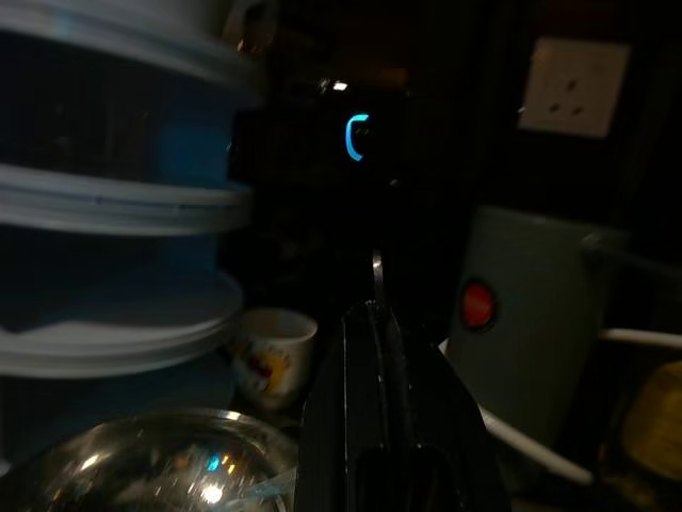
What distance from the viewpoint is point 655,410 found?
0.36 m

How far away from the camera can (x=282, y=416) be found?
0.42 metres

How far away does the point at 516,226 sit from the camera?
319 mm

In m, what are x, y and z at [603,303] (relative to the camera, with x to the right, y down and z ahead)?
(0.211, 0.045, 0.344)

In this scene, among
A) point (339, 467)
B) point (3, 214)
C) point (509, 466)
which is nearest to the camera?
point (339, 467)

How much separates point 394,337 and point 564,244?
0.877 feet

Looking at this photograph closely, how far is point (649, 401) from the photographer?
0.37 metres

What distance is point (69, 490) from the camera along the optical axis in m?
0.23

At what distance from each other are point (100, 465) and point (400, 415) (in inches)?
9.70

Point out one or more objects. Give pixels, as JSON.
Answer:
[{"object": "thin handle", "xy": [375, 275]}]

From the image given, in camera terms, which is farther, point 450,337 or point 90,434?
point 450,337

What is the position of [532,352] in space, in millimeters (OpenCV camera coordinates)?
(145, 79, 325)

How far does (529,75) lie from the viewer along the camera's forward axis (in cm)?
41.0

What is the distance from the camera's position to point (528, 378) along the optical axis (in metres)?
0.33

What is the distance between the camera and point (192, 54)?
281 millimetres

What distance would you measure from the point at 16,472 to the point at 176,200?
0.17m

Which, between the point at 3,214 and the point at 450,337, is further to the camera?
the point at 450,337

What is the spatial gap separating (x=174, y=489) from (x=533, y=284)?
27.3 centimetres
